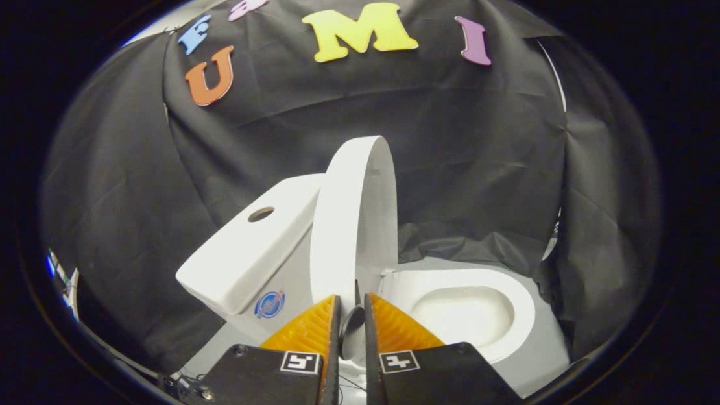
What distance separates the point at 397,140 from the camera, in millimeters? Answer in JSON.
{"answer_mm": 834}

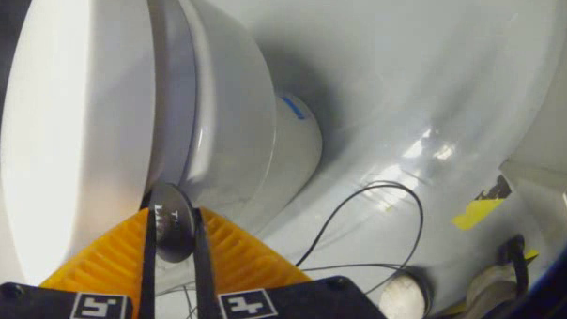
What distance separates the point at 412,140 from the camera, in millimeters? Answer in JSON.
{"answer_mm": 427}

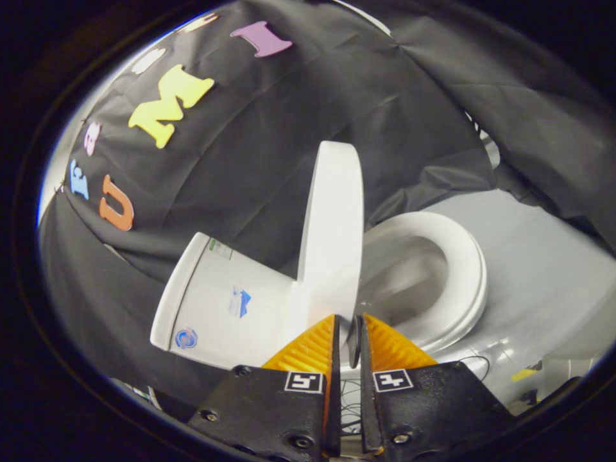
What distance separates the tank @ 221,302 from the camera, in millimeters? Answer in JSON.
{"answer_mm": 424}

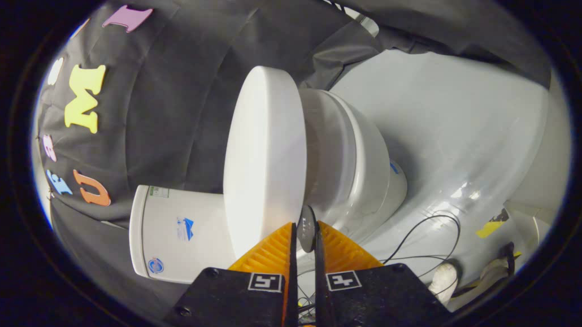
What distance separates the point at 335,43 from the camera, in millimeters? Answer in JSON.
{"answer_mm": 655}

